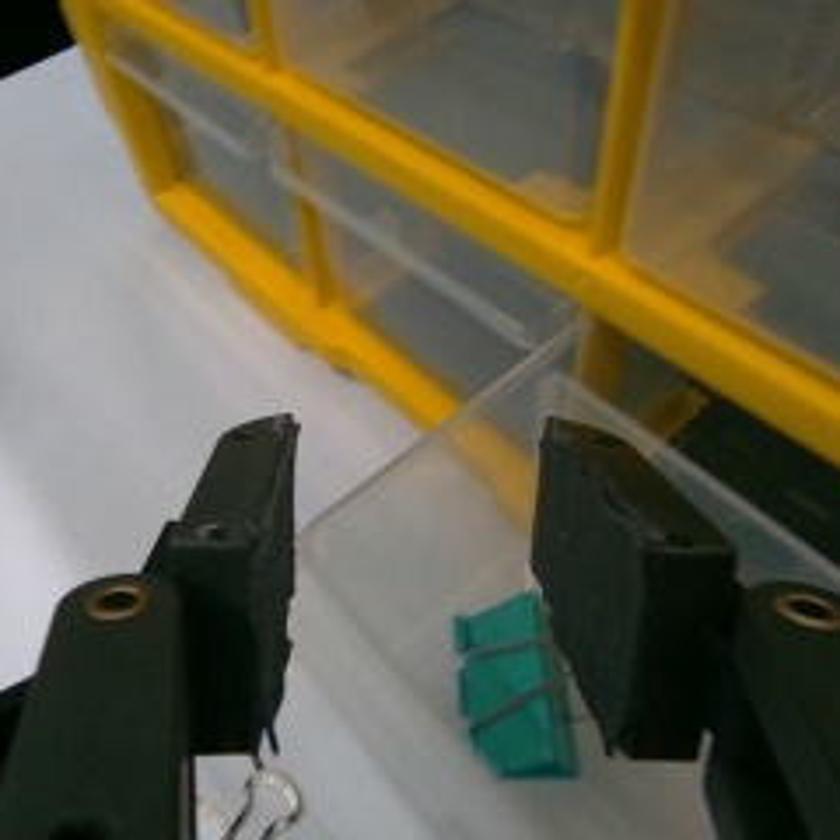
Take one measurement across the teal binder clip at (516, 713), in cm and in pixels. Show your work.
Physical size ≈ 4.2 cm
Opposite edges: (504, 602), (523, 776)
Apparent size = √((523 - 504)² + (776 - 602)²) = 175 px
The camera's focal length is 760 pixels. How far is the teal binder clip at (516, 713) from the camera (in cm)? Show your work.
Depth = focal length × physical size / apparent size = 760 × 4.2 / 175 = 18.2 cm
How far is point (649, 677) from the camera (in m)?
0.075
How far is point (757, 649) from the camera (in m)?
0.064
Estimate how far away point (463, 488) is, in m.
0.180
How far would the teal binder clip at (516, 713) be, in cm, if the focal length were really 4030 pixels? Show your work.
Depth = focal length × physical size / apparent size = 4030 × 4.2 / 175 = 96.7 cm
